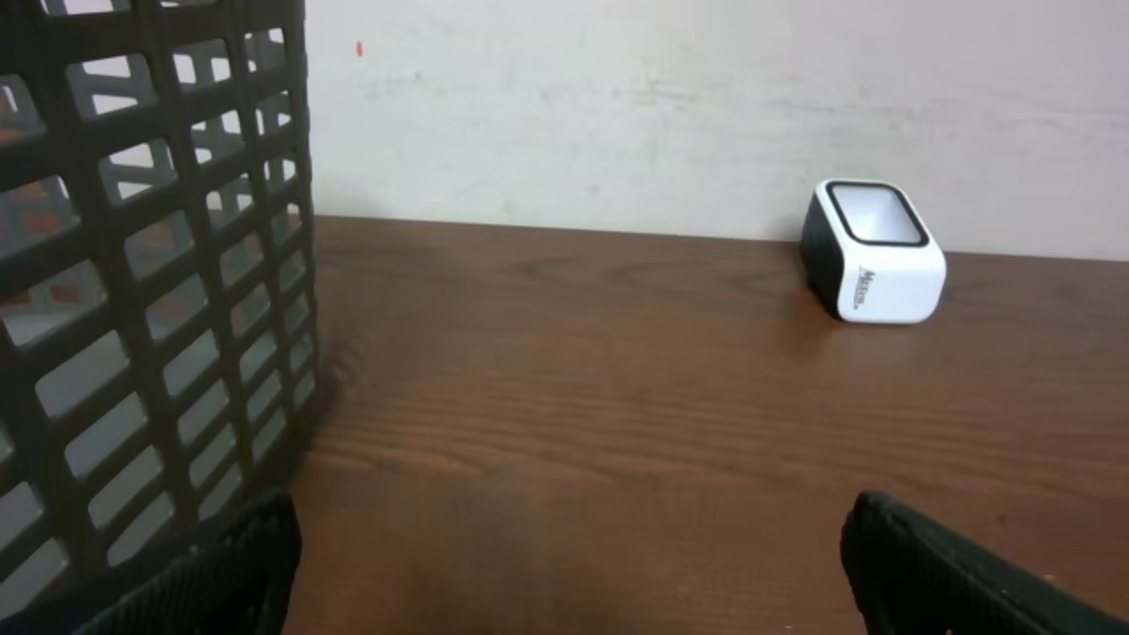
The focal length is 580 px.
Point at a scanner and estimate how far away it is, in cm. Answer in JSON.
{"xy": [874, 251], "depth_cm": 45.3}
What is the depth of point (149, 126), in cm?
16.9
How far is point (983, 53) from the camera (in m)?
0.52
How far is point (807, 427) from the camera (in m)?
0.37
